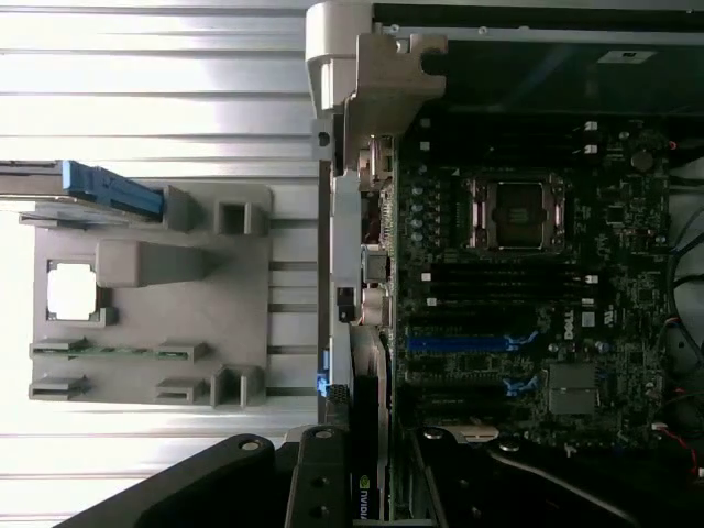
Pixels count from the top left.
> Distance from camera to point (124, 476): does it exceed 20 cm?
Yes
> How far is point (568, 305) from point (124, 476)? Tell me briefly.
Around 45 cm.
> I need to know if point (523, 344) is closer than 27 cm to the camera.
No
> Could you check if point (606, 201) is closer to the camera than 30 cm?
No
